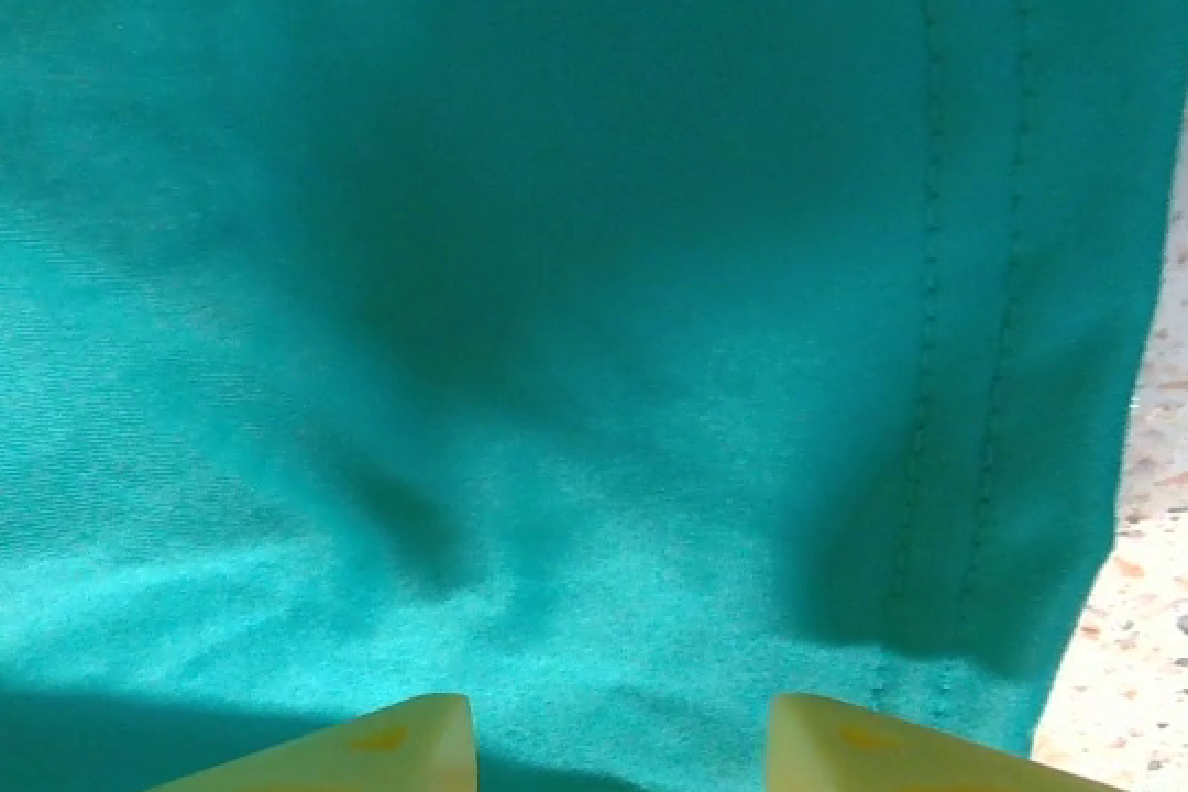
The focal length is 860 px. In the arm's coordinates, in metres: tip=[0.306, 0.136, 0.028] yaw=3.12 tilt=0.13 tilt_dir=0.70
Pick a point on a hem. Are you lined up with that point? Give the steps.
Hem: at (628, 727)
Where the gripper would land: (629, 635)
Gap right in the image: about -0.001 m
Gap up in the image: about -0.018 m
Image right, in the arm's axes = (cos(yaw), sin(yaw)) = (cos(3.12), sin(3.12)) = (-1.000, 0.022)
Image up, in the arm's axes = (-sin(yaw), cos(yaw)) = (-0.022, -1.000)
Move = gap right * image right + gap up * image up = -0.001 * (-1.000, 0.022) + (-0.018) * (-0.022, -1.000) = (0.001, 0.018) m
Goal = tip + move = (0.306, 0.136) + (0.001, 0.018) = (0.307, 0.154) m
Length of the move = sqrt(0.001^2 + 0.018^2) = 0.018 m
Lined up (within 0.02 m)? 0.018 < 0.02, so yes
